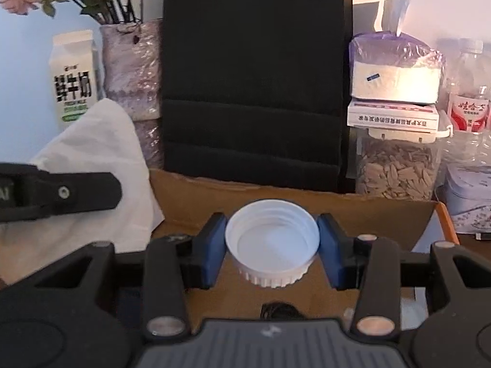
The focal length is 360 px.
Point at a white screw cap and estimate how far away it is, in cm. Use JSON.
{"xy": [272, 240], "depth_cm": 13.0}
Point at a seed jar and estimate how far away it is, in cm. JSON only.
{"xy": [396, 170], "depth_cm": 40.7}
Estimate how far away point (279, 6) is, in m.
0.403
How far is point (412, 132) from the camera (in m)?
0.372
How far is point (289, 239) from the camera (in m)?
0.129
